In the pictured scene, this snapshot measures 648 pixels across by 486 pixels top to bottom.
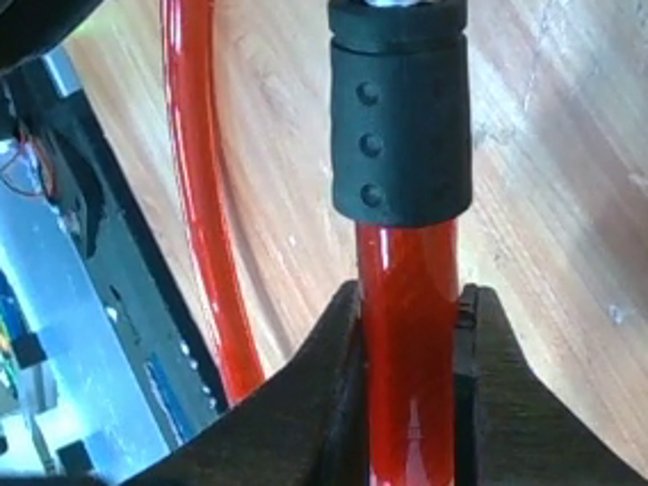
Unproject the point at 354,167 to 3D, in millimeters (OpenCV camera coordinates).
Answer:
(4, -9, 112)

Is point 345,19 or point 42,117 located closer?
point 345,19

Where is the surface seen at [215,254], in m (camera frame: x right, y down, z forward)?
(-0.029, 0.003, 0.282)

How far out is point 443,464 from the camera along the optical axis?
5.17 inches

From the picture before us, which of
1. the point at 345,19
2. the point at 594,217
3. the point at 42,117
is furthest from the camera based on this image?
the point at 42,117

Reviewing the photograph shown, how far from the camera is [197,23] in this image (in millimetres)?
239

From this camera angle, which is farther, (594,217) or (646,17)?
(594,217)

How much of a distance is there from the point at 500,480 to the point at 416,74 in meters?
0.05

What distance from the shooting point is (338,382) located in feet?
0.34

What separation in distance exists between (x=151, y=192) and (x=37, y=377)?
2.084 ft

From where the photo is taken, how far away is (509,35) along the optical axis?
15.0cm

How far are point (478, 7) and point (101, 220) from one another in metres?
0.36

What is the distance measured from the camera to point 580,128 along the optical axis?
0.468 feet

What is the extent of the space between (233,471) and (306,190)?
17.2cm

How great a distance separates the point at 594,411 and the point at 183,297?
0.29 metres

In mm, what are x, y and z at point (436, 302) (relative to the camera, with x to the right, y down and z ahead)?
(14, 7, 120)

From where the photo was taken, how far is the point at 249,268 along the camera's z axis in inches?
12.34

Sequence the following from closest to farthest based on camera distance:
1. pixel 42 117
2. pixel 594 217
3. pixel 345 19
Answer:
pixel 345 19 < pixel 594 217 < pixel 42 117

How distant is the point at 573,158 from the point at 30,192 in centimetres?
50.5

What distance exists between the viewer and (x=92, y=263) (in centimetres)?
54.6

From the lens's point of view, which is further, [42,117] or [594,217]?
[42,117]

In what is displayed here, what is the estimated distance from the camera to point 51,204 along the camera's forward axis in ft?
1.95

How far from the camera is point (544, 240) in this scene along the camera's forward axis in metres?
0.16
